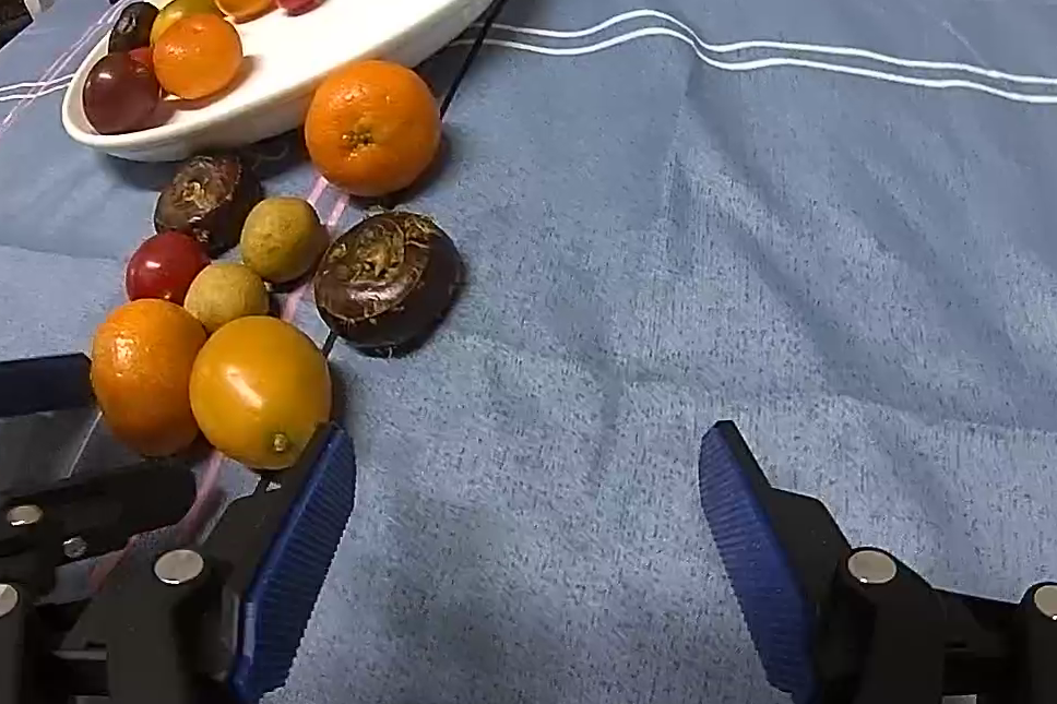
Which way should the wrist camera pan, left or right, to push the blue cloth seen at (831, 138) out of the image soonest?
=> Left
If the camera had to dodge the blue cloth seen at (831, 138), which way should it dodge, right or left?
=> Left
